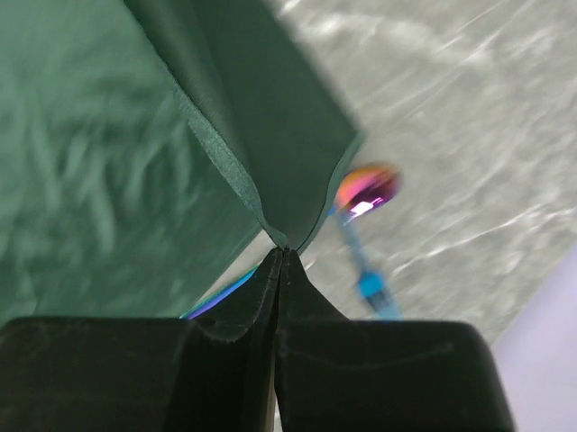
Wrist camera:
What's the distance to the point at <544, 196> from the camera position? Approximately 36.6 cm
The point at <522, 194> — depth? Approximately 35.6 cm
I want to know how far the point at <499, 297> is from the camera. Approximately 38.7 cm
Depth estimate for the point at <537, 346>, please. Approximately 41.6 cm
